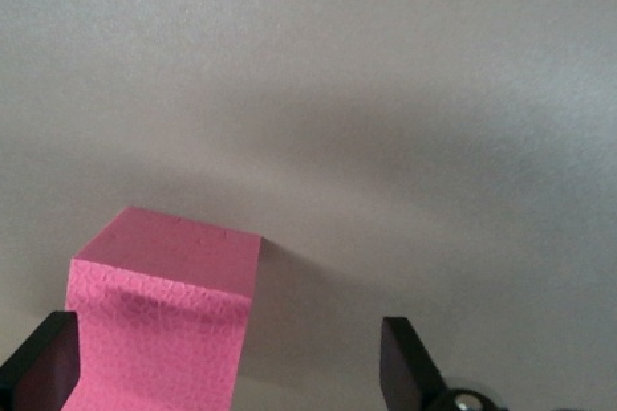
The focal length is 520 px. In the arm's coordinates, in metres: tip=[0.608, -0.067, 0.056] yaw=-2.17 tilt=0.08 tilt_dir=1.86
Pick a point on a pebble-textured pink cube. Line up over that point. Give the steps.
Pebble-textured pink cube: at (159, 288)
Spot straight below the gripper: (231, 337)
Error right in the picture ≈ -0.023 m
Error up in the picture ≈ 0.017 m
Picture right, in the arm's axes = (cos(yaw), sin(yaw)) = (cos(-2.17), sin(-2.17)) = (-0.564, -0.826)
Picture up, in the arm's axes = (-sin(yaw), cos(yaw)) = (0.826, -0.564)
Move = error right * picture right + error up * picture up = -0.023 * (-0.564, -0.826) + 0.017 * (0.826, -0.564) = (0.027, 0.009) m
Target = tip + move = (0.608, -0.067) + (0.027, 0.009) = (0.635, -0.058) m
Length of the move = sqrt(0.027^2 + 0.009^2) = 0.028 m
Already lined up (within 0.02 m)? 0.028 >= 0.02, so no
